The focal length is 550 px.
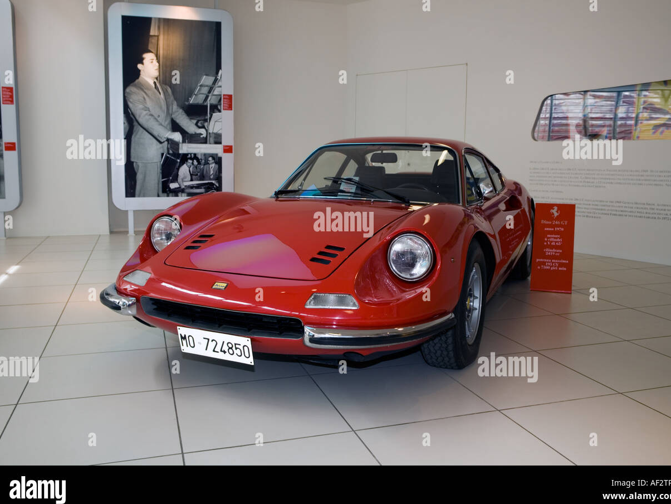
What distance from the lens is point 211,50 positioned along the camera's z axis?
277 inches

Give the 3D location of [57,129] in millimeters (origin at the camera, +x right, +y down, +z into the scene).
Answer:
(-3390, -1489, 6776)

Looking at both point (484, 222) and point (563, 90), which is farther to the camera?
point (563, 90)

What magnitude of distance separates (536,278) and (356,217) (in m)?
2.44

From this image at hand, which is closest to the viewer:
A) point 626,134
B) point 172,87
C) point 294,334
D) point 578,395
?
point 294,334

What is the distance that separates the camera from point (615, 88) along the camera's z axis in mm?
5880

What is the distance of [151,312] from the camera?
89.2 inches

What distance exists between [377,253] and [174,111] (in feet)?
18.3

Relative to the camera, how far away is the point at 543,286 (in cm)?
442

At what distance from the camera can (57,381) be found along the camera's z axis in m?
2.46

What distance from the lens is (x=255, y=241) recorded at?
2.40 metres

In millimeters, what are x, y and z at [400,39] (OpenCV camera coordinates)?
(911, -2967, 7692)

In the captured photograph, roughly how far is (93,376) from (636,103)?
5761 millimetres

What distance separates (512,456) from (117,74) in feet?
21.1

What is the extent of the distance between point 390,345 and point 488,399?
629 millimetres

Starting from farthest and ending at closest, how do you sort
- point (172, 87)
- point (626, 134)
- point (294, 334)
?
point (172, 87) → point (626, 134) → point (294, 334)

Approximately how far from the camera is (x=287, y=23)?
26.5 ft

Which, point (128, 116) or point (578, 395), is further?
point (128, 116)

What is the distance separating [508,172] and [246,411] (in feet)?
18.1

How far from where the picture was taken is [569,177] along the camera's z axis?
6.37 meters

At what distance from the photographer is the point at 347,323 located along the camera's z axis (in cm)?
200

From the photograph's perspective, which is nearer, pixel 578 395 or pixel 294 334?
pixel 294 334

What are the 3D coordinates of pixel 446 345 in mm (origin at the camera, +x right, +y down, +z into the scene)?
(503, 421, 2492)
